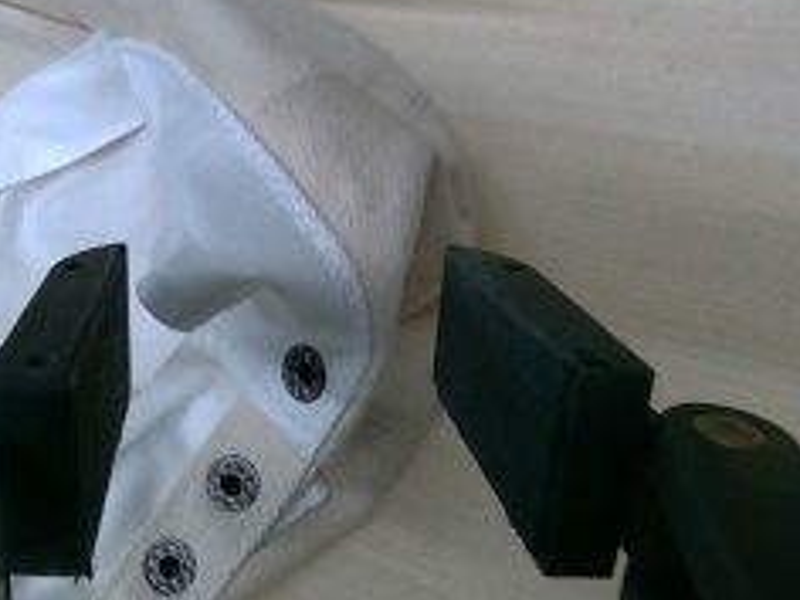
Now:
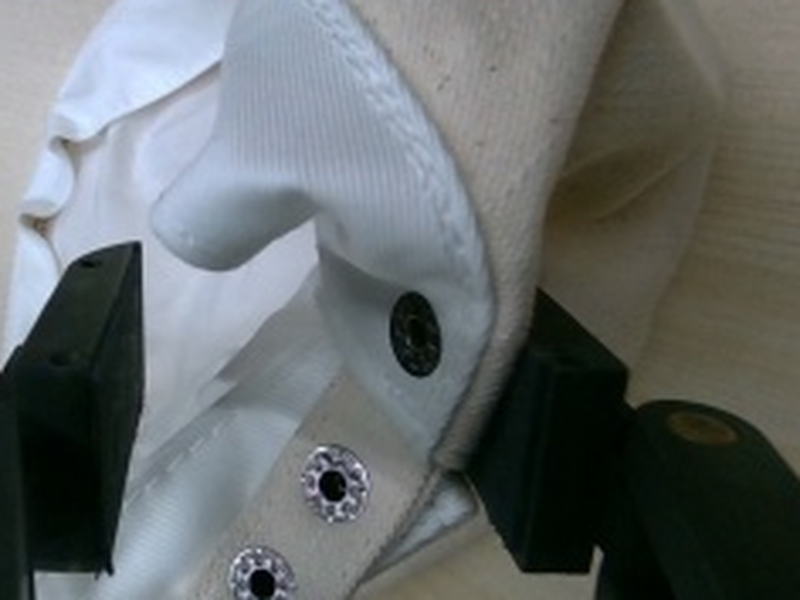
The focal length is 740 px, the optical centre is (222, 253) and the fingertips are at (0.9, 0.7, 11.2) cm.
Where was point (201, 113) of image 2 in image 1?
[85, 189]
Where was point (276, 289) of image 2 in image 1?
[165, 346]
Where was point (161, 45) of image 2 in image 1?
[55, 126]
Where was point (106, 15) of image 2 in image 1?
[7, 95]
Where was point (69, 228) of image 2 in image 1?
out of view
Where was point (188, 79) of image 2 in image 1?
[76, 158]
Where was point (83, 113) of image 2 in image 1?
out of view
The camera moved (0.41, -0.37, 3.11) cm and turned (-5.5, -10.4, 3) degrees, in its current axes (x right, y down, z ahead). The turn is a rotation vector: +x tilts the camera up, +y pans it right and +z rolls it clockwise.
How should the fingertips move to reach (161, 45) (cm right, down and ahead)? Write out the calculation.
In image 1: (55, 126)
Lens distortion: small
With the camera's turn undone = (55, 126) rotated by (5.5, 10.4, -3) degrees = (182, 61)
Disparity in x = 182 - 161 = 21 px
Pixels from centre = 182 - 222 = -40 px
Depth = (focal length · move right - pixels from centre · move ahead) / disparity = (740 · 0.41 - (-40) · 3.11) / 21 = (303.4 - (-124.4)) / 21 = 427.8 / 21 = 20.4 cm
Right of the camera = (x - centre x) · depth / focal length = (161 - 222) · 20.4 / 740 = -1.7 cm
Down from the camera = (y - centre y) · depth / focal length = (45 - 253) · 20.4 / 740 = -5.7 cm
From the fingertips = (right, down, depth) - fingertips = (-1.7, -5.7, 20.4) - (0.9, 0.7, 11.2) = (-2.6, -6.4, 9.2) cm
Would closing now pinch that exact spot? no
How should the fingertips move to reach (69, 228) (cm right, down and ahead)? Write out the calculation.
In image 1: out of view, so can't triangulate
Depth by eye ≈ 24.8 cm
Right of the camera = (x - centre x) · depth / focal length = (69 - 222) · 24.8 / 740 = -5.1 cm
Down from the camera = (y - centre y) · depth / focal length = (228 - 253) · 24.8 / 740 = -0.8 cm
From the fingertips = (right, down, depth) - fingertips = (-5.1, -0.8, 24.8) - (0.9, 0.7, 11.2) = (-6.0, -1.5, 13.6) cm
Would closing now pinch that exact spot? no
